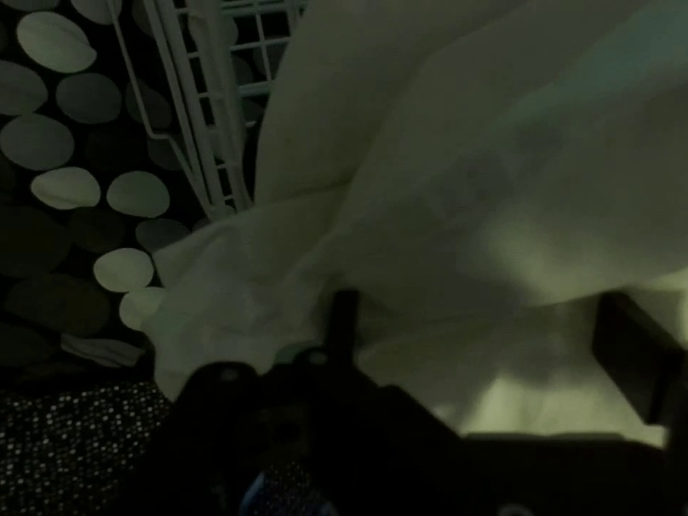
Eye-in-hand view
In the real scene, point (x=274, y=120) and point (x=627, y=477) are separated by 119 mm, point to point.
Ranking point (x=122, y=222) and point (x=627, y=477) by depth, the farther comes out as point (x=122, y=222).
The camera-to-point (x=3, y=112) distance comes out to 460 mm.
